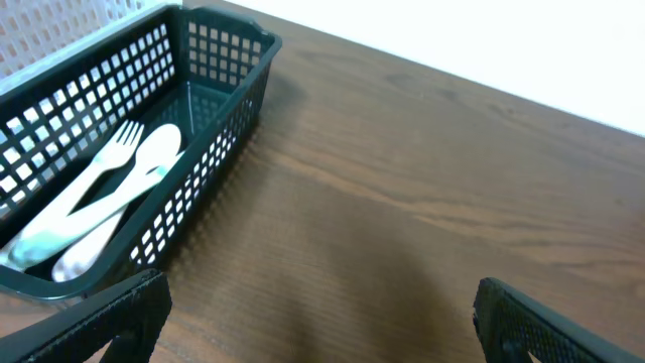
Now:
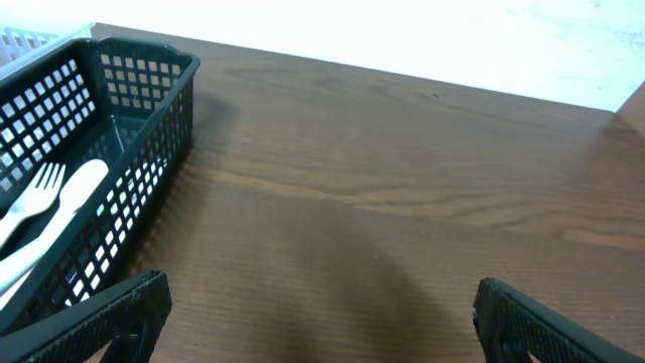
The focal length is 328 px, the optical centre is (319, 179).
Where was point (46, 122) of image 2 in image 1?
[133, 82]
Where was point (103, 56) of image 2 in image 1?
[190, 25]
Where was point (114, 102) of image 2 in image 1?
[192, 70]
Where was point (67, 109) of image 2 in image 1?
[151, 71]
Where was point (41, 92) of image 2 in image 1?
[134, 52]
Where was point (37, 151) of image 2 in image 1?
[122, 108]
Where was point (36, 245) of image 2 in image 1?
[113, 199]
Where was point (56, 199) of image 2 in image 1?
[133, 156]
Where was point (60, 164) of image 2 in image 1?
[140, 124]
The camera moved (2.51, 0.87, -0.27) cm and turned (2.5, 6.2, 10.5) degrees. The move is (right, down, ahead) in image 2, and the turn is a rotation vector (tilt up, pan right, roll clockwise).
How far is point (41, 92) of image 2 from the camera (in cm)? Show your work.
Match in image 1: (134, 52)
Lens distortion: small
With the camera's turn undone = (134, 52) rotated by (-2.5, -6.2, -10.5) degrees = (67, 100)
Disparity in x = 67 − 41 = 26 px
Pixels from centre = 67 − 319 = -252 px
Depth = (focal length × move right − pixels from centre × move ahead) ÷ disparity = (328 × 2.51 − (-252) × (-0.27)) ÷ 26 = (823.28 − 68.04) ÷ 26 = 755.24 ÷ 26 = 29.0 cm
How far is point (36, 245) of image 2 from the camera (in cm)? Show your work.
Match in image 1: (113, 199)
Lens distortion: small
With the camera's turn undone = (113, 199) rotated by (-2.5, -6.2, -10.5) degrees = (68, 259)
Disparity in x = 68 − 36 = 32 px
Pixels from centre = 68 − 319 = -251 px
Depth = (focal length × move right − pixels from centre × move ahead) ÷ disparity = (328 × 2.51 − (-251) × (-0.27)) ÷ 32 = (823.28 − 67.77) ÷ 32 = 755.51 ÷ 32 = 23.6 cm
